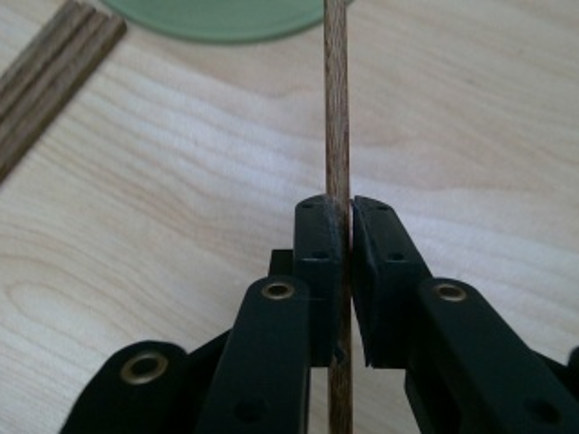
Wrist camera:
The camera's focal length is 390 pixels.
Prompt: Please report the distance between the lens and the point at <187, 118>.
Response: 17.1 cm.

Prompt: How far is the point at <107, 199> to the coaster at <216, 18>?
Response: 9.7 cm.

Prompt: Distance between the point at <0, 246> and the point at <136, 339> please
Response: 6.3 cm.

